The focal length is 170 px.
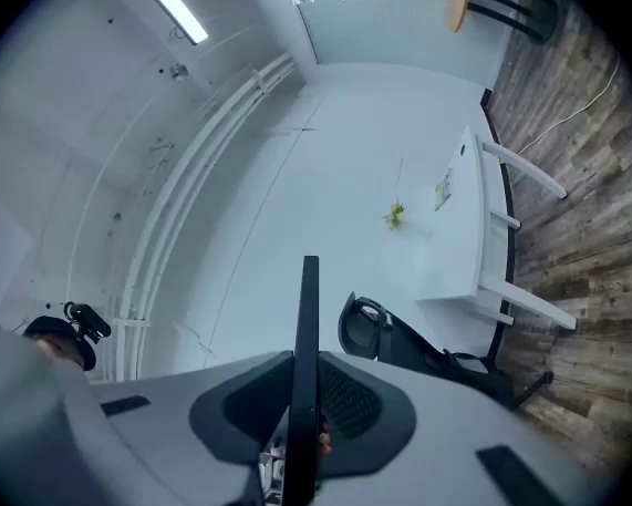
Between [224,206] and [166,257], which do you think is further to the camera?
[224,206]

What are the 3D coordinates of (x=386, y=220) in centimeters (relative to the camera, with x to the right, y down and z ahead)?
(48.6, -22.4, 111.1)

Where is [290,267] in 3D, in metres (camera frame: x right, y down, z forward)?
(-0.197, 0.111, 1.278)

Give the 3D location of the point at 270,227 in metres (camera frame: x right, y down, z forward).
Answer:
(-0.396, -0.227, 1.434)

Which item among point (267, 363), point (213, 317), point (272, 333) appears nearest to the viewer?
point (267, 363)

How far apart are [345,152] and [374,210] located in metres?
0.695

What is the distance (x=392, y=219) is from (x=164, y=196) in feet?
6.153

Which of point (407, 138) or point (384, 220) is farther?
point (407, 138)

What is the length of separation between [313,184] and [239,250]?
0.904 metres

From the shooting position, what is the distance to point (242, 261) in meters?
1.408

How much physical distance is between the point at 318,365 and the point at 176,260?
86.27 inches

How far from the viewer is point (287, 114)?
1945 mm

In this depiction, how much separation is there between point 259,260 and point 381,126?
5.877 ft

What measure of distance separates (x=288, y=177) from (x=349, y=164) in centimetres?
58.2

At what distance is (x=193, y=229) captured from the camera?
1.684 meters

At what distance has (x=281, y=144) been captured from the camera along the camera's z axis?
5.740 ft

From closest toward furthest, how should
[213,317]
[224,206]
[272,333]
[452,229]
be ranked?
[452,229]
[272,333]
[213,317]
[224,206]

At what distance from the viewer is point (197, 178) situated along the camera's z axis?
1378 millimetres

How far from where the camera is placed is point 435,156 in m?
1.243

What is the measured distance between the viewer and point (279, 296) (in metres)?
1.233

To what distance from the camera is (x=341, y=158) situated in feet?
4.801

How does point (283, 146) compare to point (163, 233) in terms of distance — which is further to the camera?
point (283, 146)

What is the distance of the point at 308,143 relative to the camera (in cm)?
164.1
